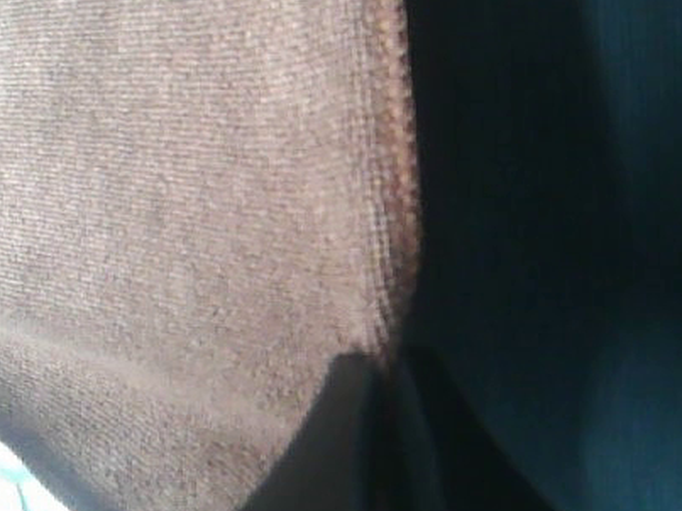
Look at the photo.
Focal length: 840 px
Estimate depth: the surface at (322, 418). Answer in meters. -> Depth: 0.097 meters.
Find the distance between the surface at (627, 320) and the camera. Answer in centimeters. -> It's 13.2 centimeters away.
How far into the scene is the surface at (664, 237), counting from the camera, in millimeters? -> Roughly 122 millimeters from the viewpoint.
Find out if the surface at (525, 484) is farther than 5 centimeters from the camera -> yes
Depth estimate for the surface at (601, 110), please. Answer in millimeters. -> About 120 millimeters from the camera.
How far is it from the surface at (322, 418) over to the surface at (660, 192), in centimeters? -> roughly 6.0 centimeters
